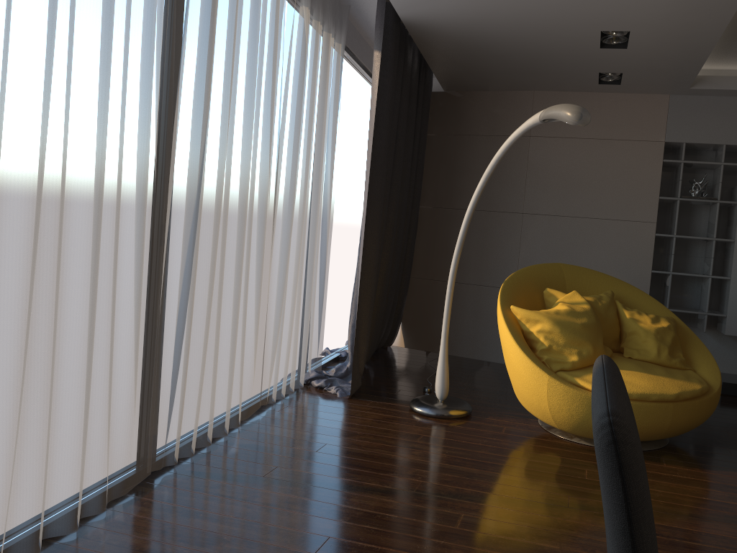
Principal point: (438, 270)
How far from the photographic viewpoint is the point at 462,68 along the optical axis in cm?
518

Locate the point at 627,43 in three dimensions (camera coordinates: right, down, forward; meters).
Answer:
(1.29, -1.55, 4.32)

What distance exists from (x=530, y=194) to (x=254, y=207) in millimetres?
2988

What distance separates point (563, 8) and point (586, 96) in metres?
1.99

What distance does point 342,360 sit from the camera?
17.7 feet

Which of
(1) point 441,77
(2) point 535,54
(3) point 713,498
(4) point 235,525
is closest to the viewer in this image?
(4) point 235,525

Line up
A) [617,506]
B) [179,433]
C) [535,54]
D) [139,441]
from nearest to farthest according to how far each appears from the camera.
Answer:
[617,506]
[139,441]
[179,433]
[535,54]

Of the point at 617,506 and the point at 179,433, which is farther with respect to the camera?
the point at 179,433

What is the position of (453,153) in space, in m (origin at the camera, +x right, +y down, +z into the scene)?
(0.14, -1.11, 6.01)

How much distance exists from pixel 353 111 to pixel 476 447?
10.0ft

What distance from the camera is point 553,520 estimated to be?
2.58 metres

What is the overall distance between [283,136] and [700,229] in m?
3.91

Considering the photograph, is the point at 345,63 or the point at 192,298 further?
the point at 345,63

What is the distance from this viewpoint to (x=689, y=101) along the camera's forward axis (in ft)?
17.7

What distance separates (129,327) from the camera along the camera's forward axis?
2.36 metres

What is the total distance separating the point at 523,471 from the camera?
3121 mm

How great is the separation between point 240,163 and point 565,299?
214 cm

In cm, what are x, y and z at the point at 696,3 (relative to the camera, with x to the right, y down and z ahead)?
(141, -145, 346)

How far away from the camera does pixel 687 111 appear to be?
5.40m

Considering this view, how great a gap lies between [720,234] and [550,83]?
6.72 feet

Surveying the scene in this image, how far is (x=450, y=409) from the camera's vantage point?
3926 millimetres

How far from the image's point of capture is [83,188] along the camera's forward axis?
2067 mm

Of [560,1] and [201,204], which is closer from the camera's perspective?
[201,204]
